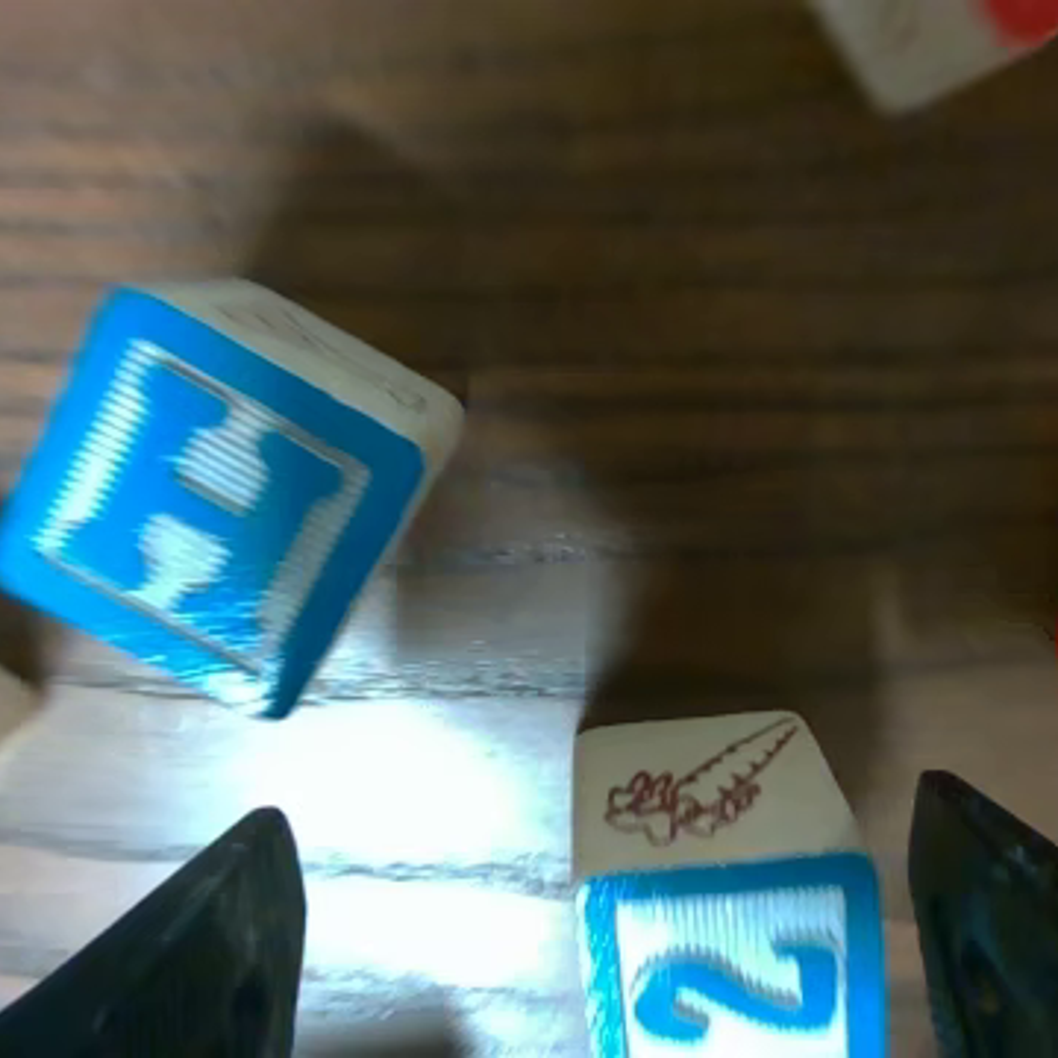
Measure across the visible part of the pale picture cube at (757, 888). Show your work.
Physical size ~ 2.9 cm
Endpoints: (579, 903), (878, 879)
Apparent size = sqrt((878 - 579)**2 + (903 - 879)**2) = 300 px
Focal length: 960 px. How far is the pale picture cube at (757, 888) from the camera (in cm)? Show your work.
Distance from the camera = focal length * physical size / apparent size = 960 * 2.9 / 300 = 9.3 cm
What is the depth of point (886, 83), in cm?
9.9
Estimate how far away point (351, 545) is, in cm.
8.3
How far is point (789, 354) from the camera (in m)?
0.110
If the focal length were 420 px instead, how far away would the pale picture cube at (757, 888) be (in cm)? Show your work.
Distance from the camera = focal length * physical size / apparent size = 420 * 2.9 / 300 = 4.1 cm
